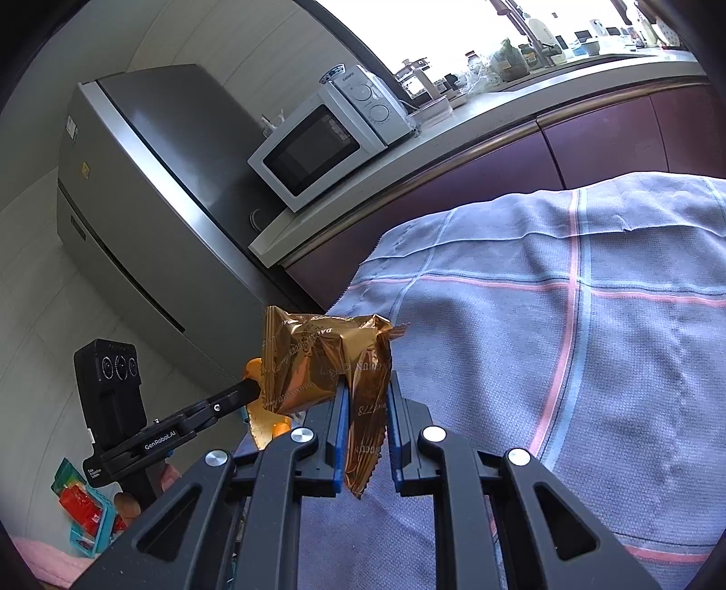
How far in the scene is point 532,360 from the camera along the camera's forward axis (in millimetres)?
152

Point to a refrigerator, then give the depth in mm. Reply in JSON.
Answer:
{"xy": [150, 218], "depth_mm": 576}

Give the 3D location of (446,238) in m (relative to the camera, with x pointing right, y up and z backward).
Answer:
(0.092, 0.086, -0.298)

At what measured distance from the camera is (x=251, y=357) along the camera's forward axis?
0.931m

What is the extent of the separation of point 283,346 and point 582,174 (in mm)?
623

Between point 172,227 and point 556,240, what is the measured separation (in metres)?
0.805

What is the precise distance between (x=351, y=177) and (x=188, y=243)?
1.551 ft

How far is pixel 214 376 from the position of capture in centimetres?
113.9

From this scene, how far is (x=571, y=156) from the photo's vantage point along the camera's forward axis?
1.213ft

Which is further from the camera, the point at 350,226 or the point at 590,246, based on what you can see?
the point at 350,226

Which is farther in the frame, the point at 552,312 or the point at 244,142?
the point at 244,142

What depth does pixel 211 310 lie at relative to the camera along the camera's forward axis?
79.0 centimetres

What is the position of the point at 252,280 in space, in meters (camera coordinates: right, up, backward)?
(-0.305, 0.090, -0.706)

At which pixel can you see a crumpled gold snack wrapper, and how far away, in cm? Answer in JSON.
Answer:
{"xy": [327, 359], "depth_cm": 12.1}

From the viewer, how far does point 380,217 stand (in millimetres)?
578

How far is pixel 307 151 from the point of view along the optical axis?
0.685 metres

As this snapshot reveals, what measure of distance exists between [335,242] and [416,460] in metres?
0.620

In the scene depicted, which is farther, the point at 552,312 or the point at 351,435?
the point at 552,312

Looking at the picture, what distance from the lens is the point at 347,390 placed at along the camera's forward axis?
0.346 feet
